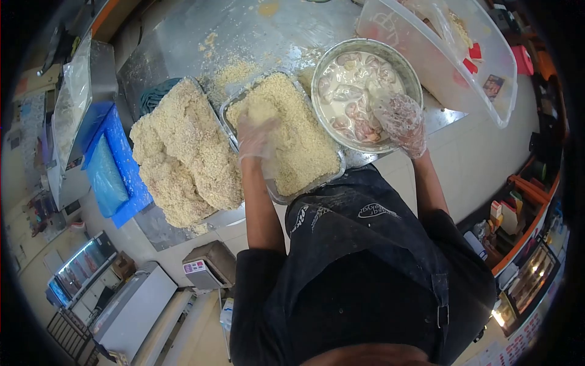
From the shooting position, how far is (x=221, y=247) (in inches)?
63.86

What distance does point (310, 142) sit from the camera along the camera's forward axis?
0.435 meters

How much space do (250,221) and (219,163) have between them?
0.153 meters

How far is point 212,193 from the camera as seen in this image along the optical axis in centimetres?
44.3

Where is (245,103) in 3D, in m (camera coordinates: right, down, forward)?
(-0.109, -0.199, 0.442)

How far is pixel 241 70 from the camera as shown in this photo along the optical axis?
42.8cm

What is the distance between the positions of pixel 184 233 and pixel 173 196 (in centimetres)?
27.7

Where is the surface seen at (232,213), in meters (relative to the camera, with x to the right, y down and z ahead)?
(-0.184, 0.105, 0.601)

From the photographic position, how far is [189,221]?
0.449 metres

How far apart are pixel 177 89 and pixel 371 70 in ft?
1.522

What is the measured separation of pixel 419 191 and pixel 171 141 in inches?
21.82

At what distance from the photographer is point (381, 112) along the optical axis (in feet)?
1.030

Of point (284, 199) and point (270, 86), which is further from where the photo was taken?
point (284, 199)

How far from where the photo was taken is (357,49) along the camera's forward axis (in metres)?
0.312

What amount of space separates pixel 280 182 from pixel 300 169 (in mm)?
69

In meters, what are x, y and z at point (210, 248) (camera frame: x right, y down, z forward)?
(-0.709, 0.604, 1.528)

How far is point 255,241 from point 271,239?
0.034 m

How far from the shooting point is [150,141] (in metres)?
0.380

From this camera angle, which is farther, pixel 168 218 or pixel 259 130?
pixel 168 218

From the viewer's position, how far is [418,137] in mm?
282
